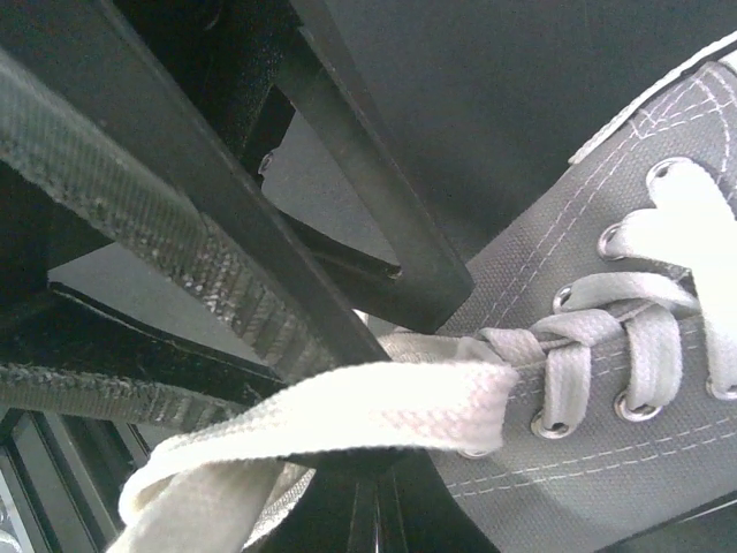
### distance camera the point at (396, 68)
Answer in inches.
~6.9 in

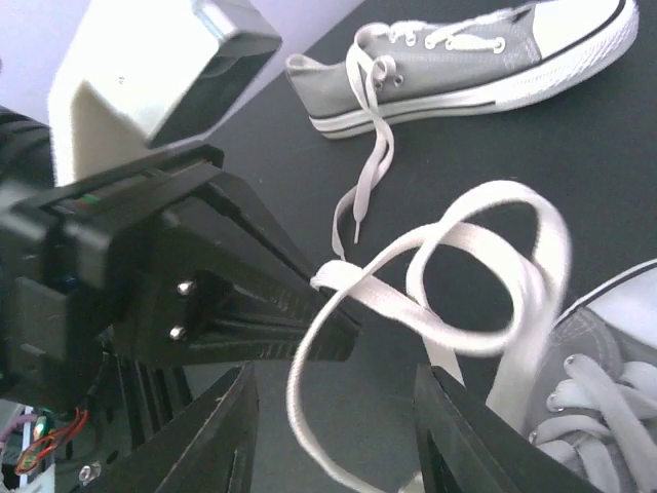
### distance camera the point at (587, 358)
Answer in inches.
~5.7 in

